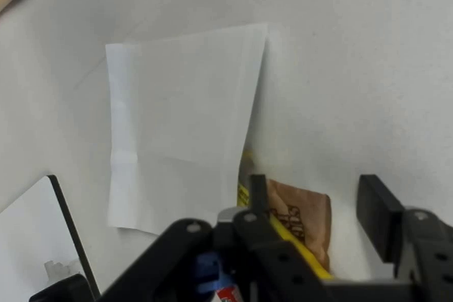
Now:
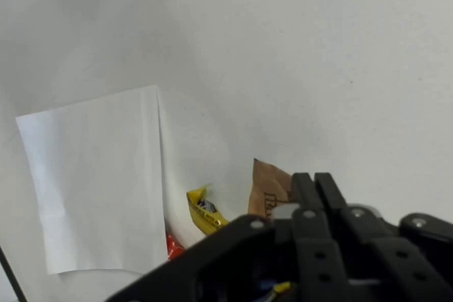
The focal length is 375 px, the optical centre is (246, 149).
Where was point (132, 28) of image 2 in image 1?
out of view
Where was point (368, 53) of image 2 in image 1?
out of view
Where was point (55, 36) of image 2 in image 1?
out of view
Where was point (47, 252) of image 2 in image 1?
[113, 205]
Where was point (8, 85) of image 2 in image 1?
[87, 17]
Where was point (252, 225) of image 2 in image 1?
on the gripper
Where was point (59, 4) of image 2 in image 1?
out of view
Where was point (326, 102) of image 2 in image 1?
out of view
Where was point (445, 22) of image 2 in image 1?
out of view
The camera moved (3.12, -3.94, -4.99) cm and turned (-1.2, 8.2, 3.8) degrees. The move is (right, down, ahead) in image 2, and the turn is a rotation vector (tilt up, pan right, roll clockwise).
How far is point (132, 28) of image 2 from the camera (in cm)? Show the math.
Match in image 1: out of view, so can't triangulate
Estimated depth ≈ 24.5 cm
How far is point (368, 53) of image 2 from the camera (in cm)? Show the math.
Match in image 1: out of view, so can't triangulate
Estimated depth ≈ 19.1 cm
